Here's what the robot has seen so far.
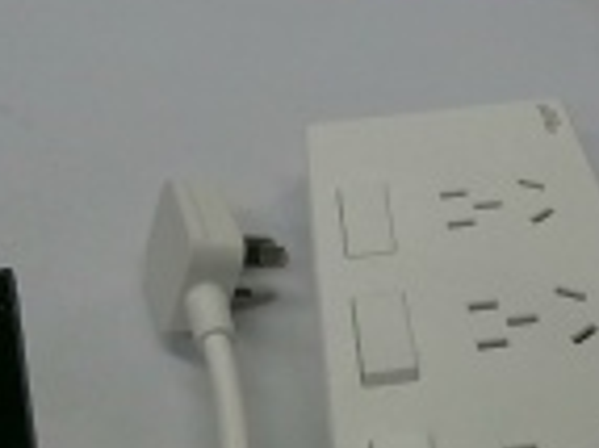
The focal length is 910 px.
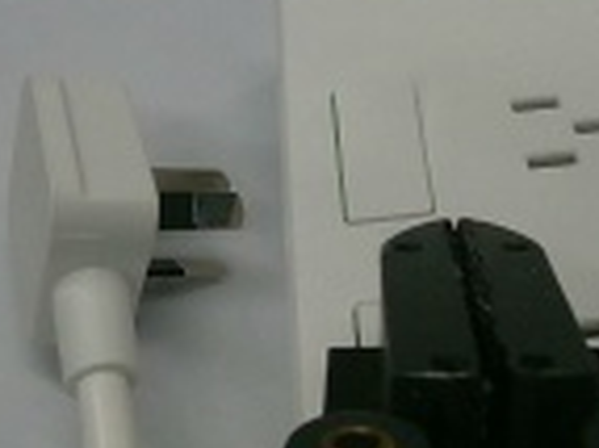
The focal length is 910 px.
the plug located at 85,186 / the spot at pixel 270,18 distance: 8.8 cm.
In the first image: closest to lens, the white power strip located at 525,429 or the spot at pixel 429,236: The white power strip located at 525,429.
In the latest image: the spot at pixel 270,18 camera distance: 20.9 cm.
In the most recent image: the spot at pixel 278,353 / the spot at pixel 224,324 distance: 1.2 cm.
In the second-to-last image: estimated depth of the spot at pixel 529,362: 21.7 cm.
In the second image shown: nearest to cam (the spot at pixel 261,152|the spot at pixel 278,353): The spot at pixel 278,353.
